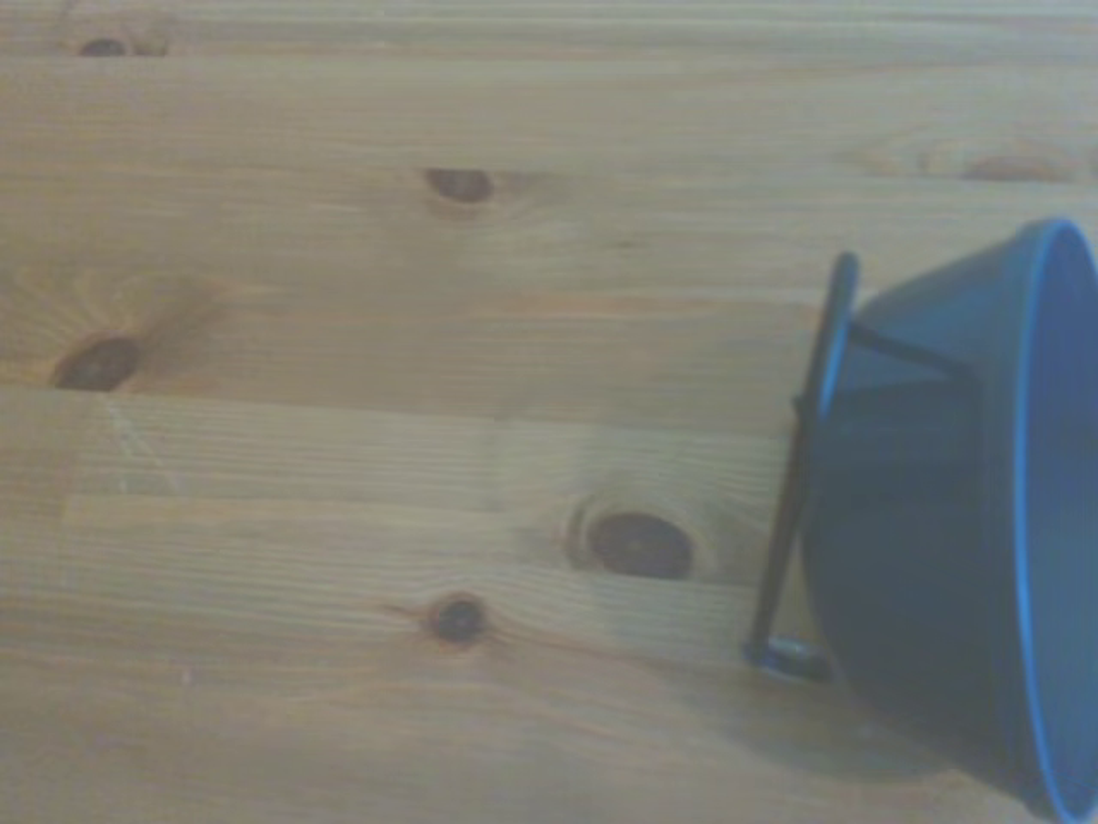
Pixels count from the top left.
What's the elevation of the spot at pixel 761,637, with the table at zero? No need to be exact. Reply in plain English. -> The spot at pixel 761,637 is 17mm above the table.
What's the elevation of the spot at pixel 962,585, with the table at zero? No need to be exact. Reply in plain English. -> The spot at pixel 962,585 is 108mm above the table.
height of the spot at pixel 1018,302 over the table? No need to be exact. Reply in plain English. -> Relative to the table, the height of the spot at pixel 1018,302 is 122mm.
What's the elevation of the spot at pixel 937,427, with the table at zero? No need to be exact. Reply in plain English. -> Relative to the table, the height of the spot at pixel 937,427 is 115mm.
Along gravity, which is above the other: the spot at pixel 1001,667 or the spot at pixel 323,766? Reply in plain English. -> The one that's higher is the spot at pixel 1001,667.
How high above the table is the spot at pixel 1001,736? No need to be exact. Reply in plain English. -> Measured up from the table, the spot at pixel 1001,736 is at 86mm.
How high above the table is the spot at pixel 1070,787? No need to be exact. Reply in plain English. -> The spot at pixel 1070,787 is 46mm above the table.
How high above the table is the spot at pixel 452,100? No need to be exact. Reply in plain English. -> The spot at pixel 452,100 is 0mm above the table.
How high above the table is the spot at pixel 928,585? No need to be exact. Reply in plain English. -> The spot at pixel 928,585 is 103mm above the table.
